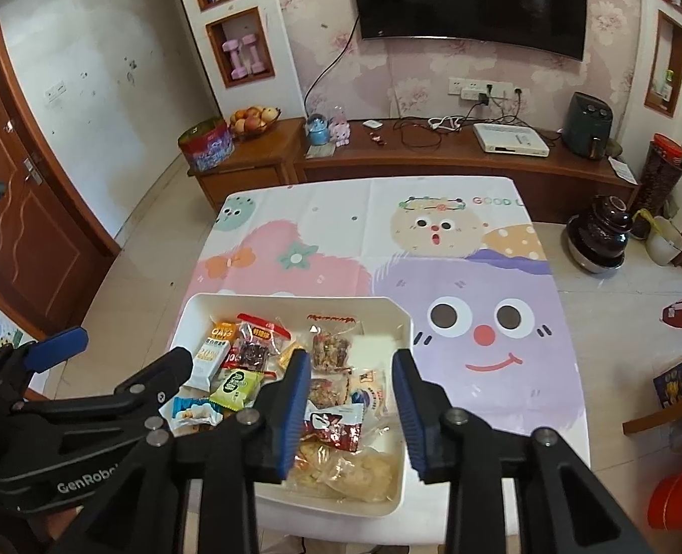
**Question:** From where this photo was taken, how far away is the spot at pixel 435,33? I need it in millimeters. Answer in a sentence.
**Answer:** From where the picture was taken, the spot at pixel 435,33 is about 981 millimeters away.

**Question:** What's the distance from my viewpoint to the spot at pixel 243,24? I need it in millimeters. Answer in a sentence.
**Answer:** The spot at pixel 243,24 sits 1056 millimeters from the camera.

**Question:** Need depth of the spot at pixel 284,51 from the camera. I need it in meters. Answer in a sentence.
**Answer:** Seen from the camera, the spot at pixel 284,51 lies at a depth of 1.116 meters.

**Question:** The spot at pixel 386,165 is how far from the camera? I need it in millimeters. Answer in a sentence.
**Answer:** The estimated depth of the spot at pixel 386,165 from the camera is 1244 millimeters.

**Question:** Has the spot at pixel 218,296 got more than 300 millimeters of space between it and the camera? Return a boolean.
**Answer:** true

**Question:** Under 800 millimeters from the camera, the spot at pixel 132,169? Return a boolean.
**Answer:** false

